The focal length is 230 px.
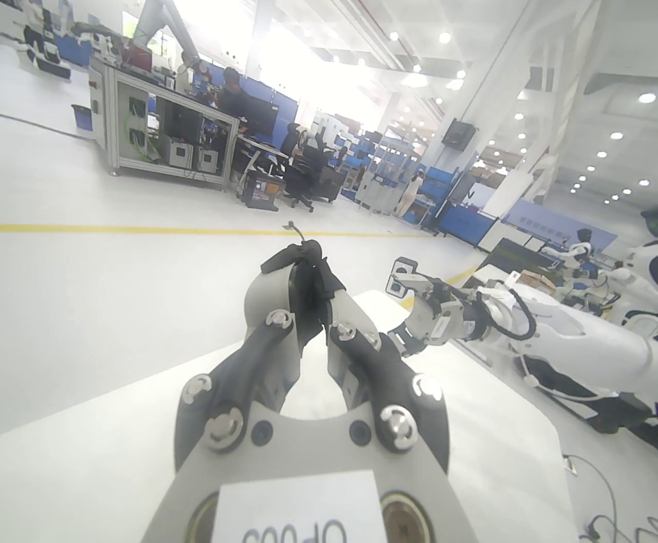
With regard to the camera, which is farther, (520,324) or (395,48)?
(395,48)

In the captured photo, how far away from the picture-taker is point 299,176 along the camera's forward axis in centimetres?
390.5

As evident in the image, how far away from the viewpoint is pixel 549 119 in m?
5.056

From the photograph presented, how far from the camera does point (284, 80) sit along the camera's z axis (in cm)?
553.5

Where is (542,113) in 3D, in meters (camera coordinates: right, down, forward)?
(4.976, -3.444, 5.046)

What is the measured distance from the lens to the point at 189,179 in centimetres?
300.0

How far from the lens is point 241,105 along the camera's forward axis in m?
2.845

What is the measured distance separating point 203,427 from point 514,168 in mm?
7782

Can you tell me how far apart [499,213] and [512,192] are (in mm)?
543

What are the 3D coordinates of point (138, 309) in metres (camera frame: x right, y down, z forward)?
(-0.954, 0.210, 1.225)

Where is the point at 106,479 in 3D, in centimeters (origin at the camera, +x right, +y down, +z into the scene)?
(-23.0, 22.9, 25.1)

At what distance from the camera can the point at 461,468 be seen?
0.406 meters

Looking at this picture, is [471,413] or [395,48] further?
[395,48]

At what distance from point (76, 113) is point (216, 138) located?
1902mm

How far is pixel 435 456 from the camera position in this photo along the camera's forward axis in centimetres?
6.0

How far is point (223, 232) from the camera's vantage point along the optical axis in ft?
7.333

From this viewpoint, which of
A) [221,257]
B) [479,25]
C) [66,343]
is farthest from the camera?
[479,25]

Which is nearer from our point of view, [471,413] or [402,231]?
[471,413]

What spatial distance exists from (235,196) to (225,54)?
3.784 metres

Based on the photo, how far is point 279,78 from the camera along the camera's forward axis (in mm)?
5466

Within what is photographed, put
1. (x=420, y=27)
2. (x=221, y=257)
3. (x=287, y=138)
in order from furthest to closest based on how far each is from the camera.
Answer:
(x=420, y=27)
(x=287, y=138)
(x=221, y=257)

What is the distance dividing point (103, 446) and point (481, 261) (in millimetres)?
6142

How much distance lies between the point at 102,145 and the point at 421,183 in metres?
5.841
